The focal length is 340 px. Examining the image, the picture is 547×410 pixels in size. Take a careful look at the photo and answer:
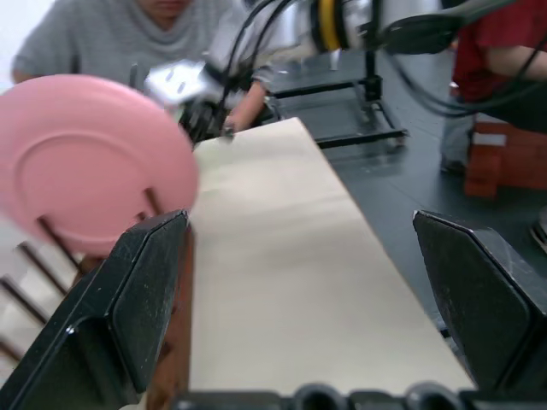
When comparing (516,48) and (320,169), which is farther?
(516,48)

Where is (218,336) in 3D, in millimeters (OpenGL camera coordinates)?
(-47, -110, -282)

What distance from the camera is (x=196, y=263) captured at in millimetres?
358

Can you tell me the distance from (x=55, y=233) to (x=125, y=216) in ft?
0.240

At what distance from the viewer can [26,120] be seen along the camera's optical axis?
269 millimetres

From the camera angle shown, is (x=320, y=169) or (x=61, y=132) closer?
(x=61, y=132)

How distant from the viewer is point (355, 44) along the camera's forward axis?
1.108 feet

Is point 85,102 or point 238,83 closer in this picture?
point 85,102

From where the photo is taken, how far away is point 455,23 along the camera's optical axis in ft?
0.907

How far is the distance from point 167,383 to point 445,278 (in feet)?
0.748

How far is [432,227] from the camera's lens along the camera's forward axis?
9.3 centimetres

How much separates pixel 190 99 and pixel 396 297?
0.293 metres

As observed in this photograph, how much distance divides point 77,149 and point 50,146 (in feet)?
0.069

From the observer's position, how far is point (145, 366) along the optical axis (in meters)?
0.069

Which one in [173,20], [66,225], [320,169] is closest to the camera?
[66,225]

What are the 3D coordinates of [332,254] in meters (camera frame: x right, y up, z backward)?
(0.058, -0.048, -0.332)

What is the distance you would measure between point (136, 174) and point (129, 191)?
0.021 metres

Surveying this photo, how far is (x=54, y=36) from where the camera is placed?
0.787 metres

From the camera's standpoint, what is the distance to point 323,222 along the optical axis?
373 millimetres

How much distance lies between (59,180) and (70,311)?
0.296m

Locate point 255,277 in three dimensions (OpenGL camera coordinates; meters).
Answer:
(-0.018, -0.069, -0.328)

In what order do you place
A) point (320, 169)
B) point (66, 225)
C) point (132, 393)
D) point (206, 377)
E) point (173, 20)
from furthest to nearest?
point (173, 20)
point (320, 169)
point (66, 225)
point (206, 377)
point (132, 393)

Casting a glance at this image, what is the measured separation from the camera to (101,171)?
305 mm
